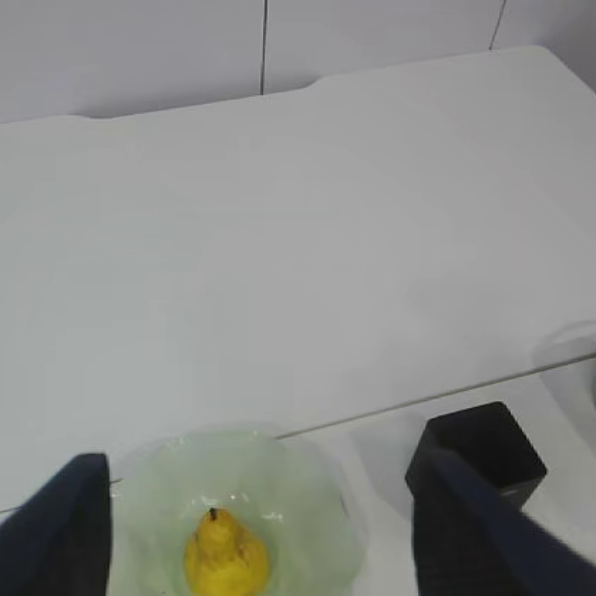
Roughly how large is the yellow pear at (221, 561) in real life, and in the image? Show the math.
Actual size ≈ 7.0 cm
Edges: (192, 535), (258, 593)
Apparent size = √((258 - 192)² + (593 - 535)²) = 88 px
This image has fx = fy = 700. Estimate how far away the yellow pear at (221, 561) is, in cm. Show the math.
Depth = focal length × actual size / apparent size = 700 × 7.0 / 88 = 55.7 cm
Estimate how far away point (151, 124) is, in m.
1.030
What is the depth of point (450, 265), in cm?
86.4
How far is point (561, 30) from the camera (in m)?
1.196
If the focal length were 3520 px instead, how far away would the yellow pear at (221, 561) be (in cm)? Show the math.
Depth = focal length × actual size / apparent size = 3520 × 7.0 / 88 = 280.0 cm
